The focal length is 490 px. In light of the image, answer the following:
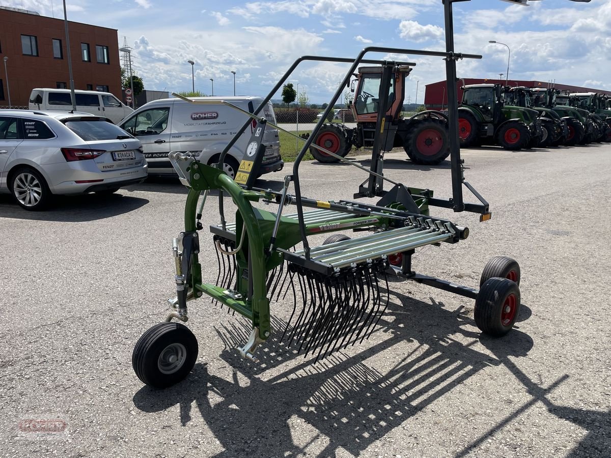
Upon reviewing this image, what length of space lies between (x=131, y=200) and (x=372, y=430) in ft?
24.1

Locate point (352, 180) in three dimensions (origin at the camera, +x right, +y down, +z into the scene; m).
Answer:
(1.12, -1.16, 11.84)

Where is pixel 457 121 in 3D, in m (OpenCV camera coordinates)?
(1.28, -0.90, 4.14)

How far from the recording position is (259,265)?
112 inches

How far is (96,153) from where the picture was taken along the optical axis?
787 cm

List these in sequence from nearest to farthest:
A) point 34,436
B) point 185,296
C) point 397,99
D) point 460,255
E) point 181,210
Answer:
point 34,436
point 185,296
point 460,255
point 181,210
point 397,99

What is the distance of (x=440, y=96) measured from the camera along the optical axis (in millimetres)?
54031

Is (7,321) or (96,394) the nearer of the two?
(96,394)

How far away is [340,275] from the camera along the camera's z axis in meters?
2.99

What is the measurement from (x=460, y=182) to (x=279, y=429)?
2.58m

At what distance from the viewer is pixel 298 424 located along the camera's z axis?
2.75m

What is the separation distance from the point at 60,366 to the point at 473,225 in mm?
5935

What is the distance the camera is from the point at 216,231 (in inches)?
142

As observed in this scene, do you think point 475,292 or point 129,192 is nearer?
point 475,292

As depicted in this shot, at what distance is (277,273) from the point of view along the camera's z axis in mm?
5590

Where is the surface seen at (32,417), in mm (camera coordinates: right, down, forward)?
(-1534, 1057, 2760)

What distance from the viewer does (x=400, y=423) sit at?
277cm

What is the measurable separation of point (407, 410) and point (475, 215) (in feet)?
19.1

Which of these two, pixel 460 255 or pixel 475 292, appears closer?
pixel 475 292

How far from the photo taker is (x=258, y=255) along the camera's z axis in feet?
9.25

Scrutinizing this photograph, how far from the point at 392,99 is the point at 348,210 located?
12145 mm

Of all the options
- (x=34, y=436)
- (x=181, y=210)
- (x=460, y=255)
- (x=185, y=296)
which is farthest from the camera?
(x=181, y=210)

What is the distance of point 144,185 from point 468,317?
8.30 metres
